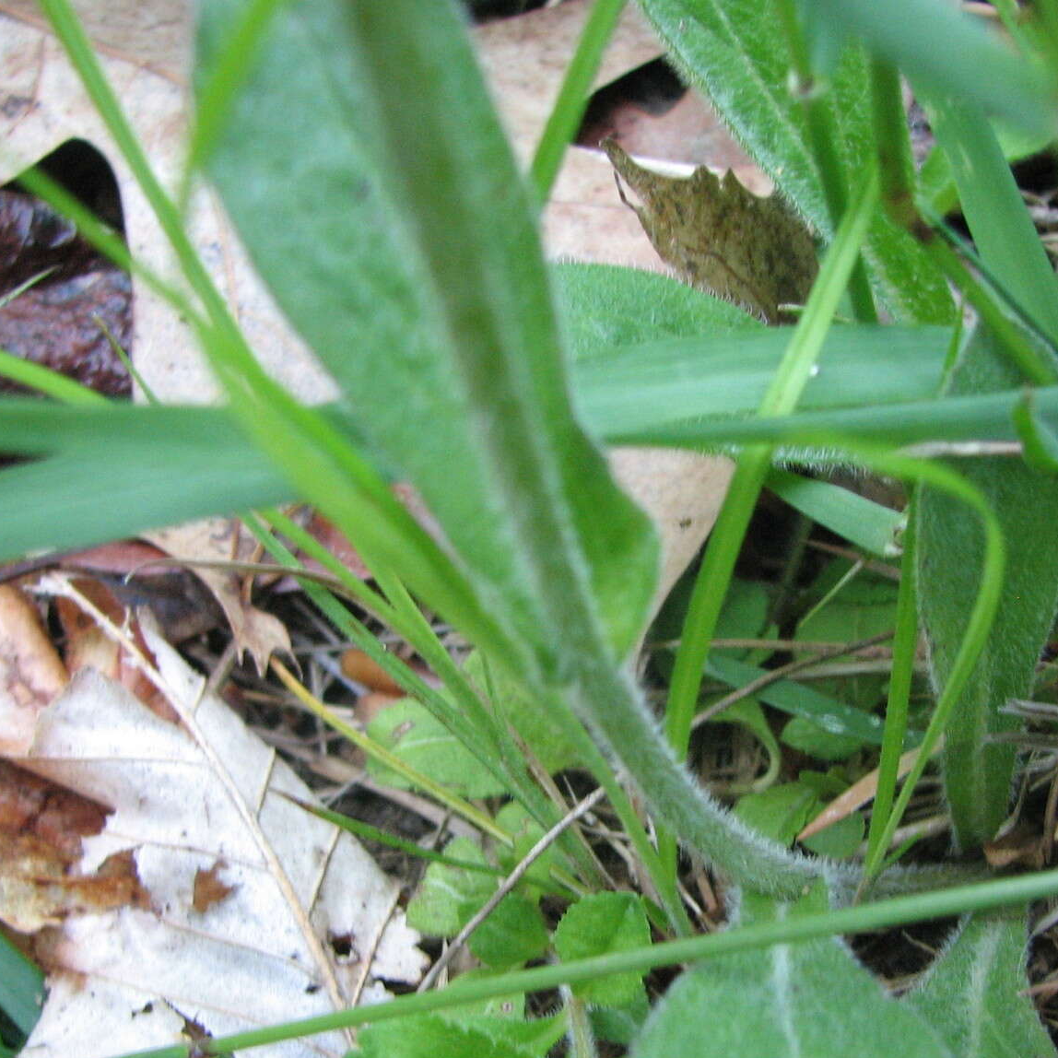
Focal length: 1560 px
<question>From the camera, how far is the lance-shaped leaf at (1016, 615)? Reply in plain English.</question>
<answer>It's roughly 16 cm from the lens.</answer>
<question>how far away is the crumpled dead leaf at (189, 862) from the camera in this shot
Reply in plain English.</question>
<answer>Approximately 20 cm.</answer>
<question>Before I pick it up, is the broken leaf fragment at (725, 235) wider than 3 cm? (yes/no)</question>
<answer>No.</answer>
